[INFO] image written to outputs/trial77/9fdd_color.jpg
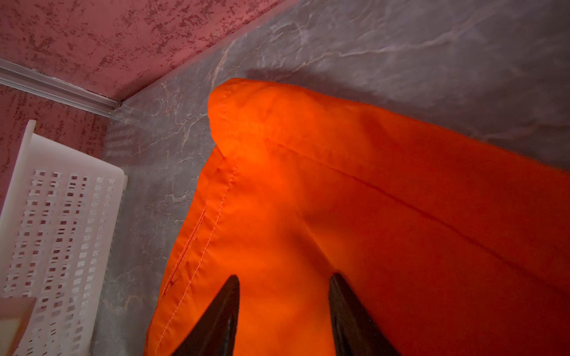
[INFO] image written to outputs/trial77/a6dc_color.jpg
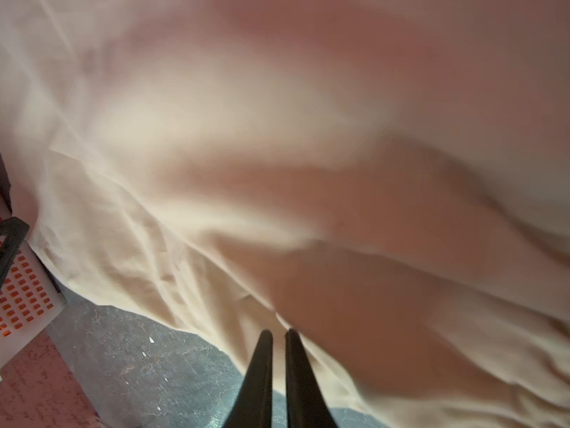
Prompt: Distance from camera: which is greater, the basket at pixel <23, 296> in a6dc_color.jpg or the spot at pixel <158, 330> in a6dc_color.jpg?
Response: The basket at pixel <23, 296> in a6dc_color.jpg, it's more distant.

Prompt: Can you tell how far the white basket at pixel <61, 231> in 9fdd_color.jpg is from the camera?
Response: Around 24.8 cm.

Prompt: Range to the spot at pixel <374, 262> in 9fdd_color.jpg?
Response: 8.9 cm.

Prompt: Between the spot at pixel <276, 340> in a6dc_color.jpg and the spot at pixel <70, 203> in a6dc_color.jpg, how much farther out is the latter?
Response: Around 7.0 cm deeper.

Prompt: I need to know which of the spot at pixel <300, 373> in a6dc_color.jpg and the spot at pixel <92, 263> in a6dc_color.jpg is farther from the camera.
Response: The spot at pixel <92, 263> in a6dc_color.jpg is the more distant one.

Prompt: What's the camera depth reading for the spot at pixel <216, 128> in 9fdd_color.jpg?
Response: 15.5 cm from the camera.

